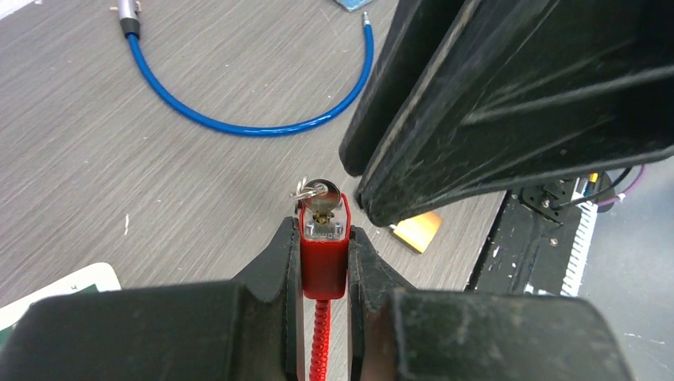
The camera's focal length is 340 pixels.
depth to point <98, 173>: 15.8 in
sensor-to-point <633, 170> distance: 21.9 in
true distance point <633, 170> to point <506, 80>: 25.9 in
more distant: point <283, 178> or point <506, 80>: Point <283, 178>
